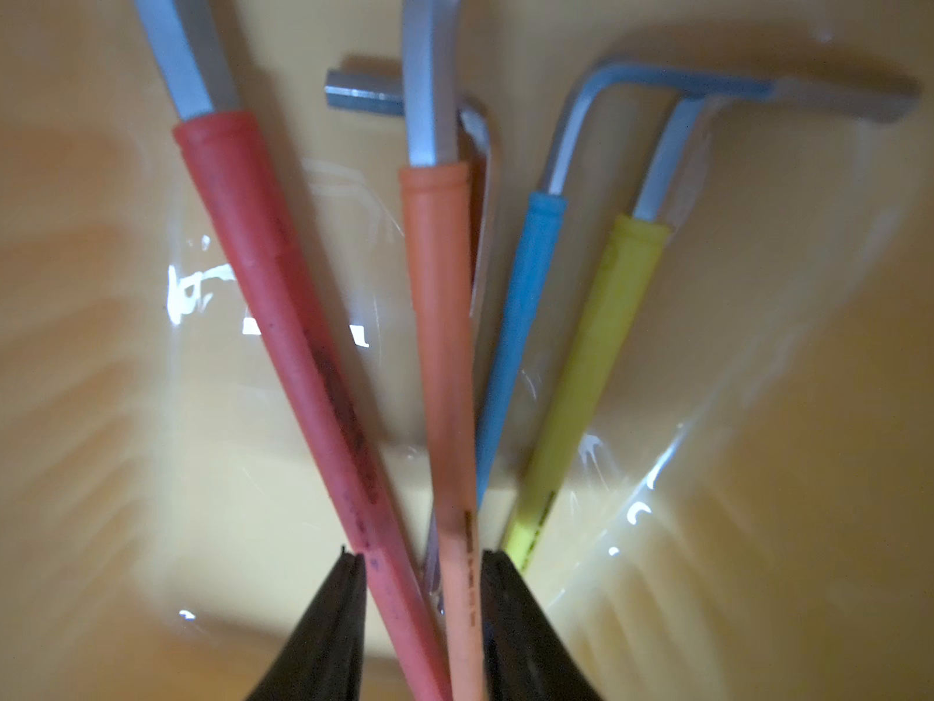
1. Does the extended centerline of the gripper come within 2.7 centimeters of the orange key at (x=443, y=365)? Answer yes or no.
no
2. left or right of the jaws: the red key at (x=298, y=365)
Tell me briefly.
Measured against the claw, the red key at (x=298, y=365) lies left.
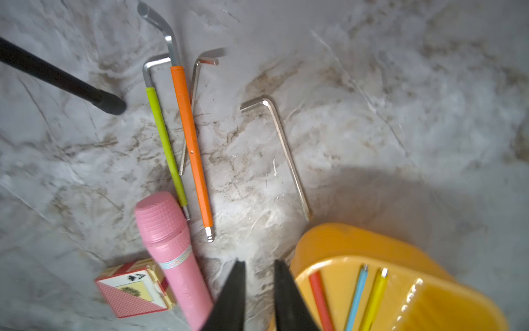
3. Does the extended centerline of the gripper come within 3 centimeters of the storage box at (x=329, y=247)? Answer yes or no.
no
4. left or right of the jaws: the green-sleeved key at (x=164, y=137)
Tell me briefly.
Measured against the claw, the green-sleeved key at (x=164, y=137) lies left.
